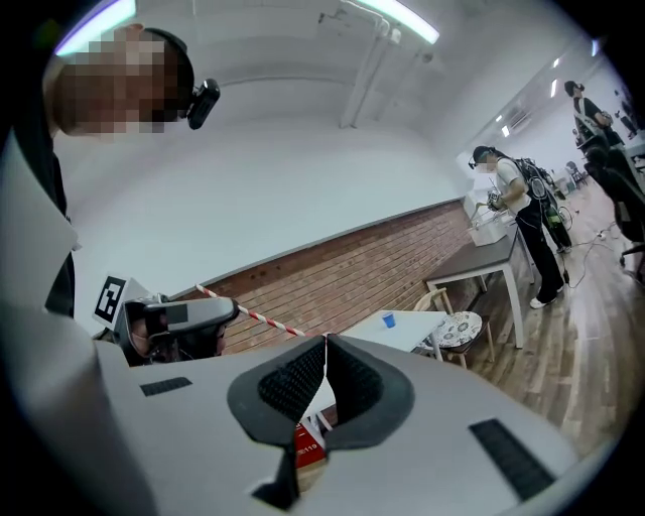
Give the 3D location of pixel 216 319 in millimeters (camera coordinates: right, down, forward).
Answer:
(-122, 67, 141)

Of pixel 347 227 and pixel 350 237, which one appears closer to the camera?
pixel 347 227

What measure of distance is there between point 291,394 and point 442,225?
7.929ft

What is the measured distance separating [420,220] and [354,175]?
98.2cm

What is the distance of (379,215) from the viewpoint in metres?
1.309

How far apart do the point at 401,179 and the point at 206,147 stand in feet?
7.030

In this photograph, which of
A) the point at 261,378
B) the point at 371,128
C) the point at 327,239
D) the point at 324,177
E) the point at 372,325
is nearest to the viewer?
the point at 261,378

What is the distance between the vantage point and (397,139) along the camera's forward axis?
75.33 inches

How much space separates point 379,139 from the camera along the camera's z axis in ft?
5.770

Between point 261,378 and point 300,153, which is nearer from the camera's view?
point 261,378

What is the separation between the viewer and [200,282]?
82.0 centimetres

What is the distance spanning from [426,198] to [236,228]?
2.060 meters

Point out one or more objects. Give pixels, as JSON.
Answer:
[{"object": "straw", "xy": [253, 313]}]

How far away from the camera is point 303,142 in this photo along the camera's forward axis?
1.372 meters

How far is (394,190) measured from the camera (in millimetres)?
1472

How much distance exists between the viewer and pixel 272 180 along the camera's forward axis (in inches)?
45.10

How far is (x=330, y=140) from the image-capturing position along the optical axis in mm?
1483

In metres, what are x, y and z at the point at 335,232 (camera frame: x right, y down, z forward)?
(0.069, -0.209, 1.149)
